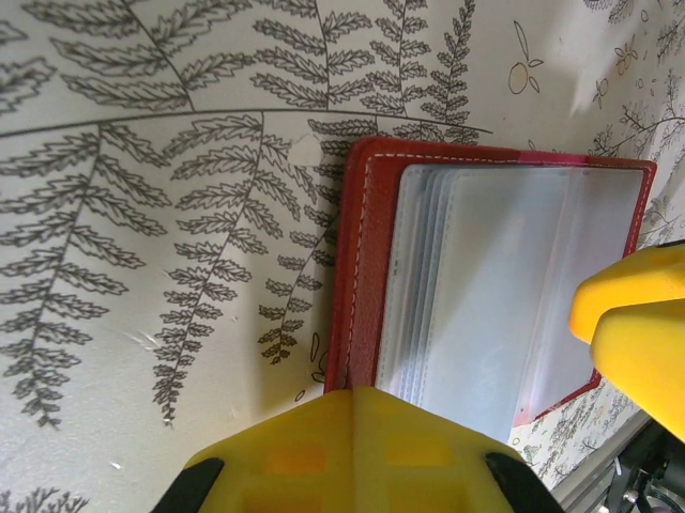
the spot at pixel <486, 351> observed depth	12 centimetres.
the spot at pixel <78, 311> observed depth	6 centimetres.
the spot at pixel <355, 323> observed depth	9 centimetres.
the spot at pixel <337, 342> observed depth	9 centimetres.
